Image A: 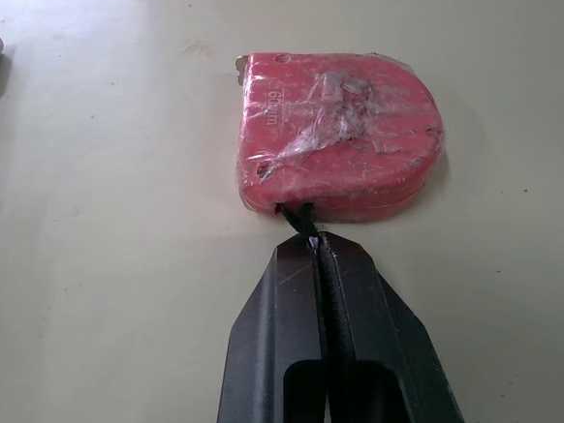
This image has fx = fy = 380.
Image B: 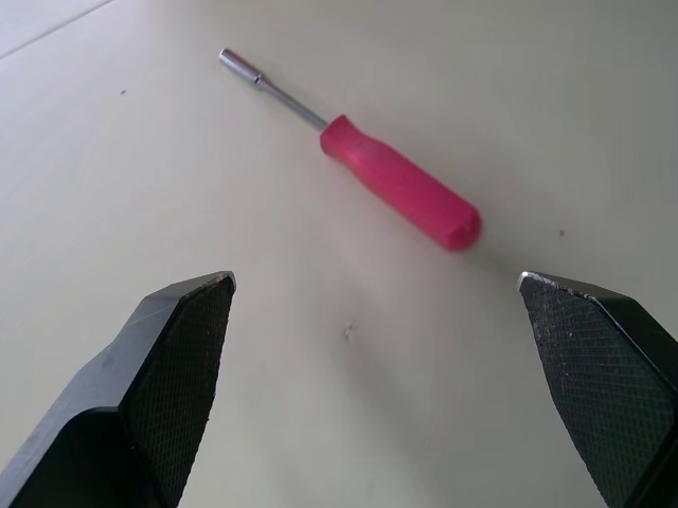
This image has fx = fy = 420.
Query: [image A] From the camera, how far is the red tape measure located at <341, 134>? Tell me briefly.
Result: I'd say 10.1 cm.
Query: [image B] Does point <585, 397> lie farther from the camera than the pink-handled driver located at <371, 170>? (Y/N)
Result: N.
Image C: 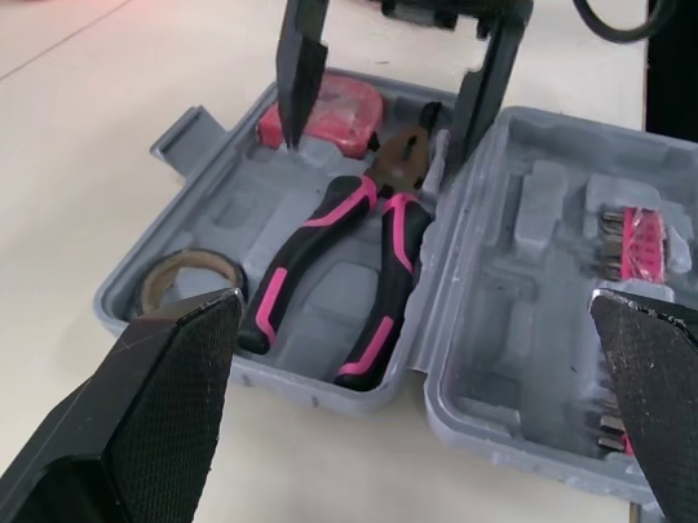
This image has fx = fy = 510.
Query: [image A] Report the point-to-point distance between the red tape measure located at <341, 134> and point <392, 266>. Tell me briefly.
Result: Approximately 3.7 cm.
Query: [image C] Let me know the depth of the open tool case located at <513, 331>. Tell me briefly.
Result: 20.2 cm.
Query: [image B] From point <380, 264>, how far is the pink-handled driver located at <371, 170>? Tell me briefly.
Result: Approximately 4.1 cm.
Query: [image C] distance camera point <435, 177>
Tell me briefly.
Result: Roughly 25.1 cm from the viewpoint.
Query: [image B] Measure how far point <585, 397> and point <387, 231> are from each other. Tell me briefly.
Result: Approximately 11.9 cm.
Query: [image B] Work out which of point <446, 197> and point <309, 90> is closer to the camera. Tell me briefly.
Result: It's point <446, 197>.
